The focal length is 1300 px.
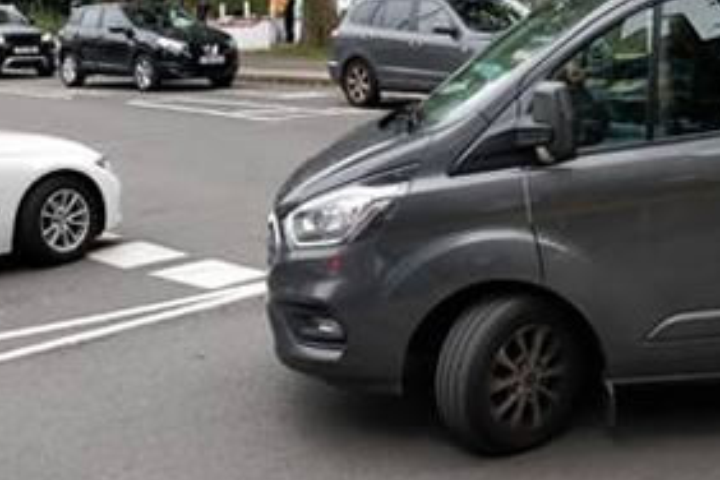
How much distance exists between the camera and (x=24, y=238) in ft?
29.8

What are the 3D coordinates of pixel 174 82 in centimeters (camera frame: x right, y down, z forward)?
(-363, -308, 2536)

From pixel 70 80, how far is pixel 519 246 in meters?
23.5

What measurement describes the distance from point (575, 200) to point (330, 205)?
0.97 m

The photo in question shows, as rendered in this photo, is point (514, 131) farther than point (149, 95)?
No

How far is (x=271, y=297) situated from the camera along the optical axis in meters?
5.48

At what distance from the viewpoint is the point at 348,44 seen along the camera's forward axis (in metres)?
19.7

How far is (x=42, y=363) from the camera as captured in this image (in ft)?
22.3

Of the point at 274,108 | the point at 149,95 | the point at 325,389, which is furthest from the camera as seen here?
the point at 149,95

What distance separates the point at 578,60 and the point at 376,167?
91cm

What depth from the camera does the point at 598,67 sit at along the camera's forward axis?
512cm

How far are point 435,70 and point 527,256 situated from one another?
13558 millimetres

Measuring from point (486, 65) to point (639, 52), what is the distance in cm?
77

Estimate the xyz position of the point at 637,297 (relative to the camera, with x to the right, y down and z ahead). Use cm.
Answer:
(107, 22, 503)

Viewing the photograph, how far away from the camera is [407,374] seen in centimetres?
518

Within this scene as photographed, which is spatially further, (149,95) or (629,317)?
(149,95)

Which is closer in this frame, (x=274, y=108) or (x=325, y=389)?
(x=325, y=389)

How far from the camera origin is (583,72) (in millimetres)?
5135

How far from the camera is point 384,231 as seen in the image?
5.02 m

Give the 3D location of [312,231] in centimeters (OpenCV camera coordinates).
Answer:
(-19, -4, 522)

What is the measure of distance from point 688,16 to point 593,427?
1.72m

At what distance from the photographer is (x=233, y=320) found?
7449mm

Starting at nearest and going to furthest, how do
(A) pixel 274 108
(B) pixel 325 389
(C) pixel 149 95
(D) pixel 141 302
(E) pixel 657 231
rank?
(E) pixel 657 231
(B) pixel 325 389
(D) pixel 141 302
(A) pixel 274 108
(C) pixel 149 95
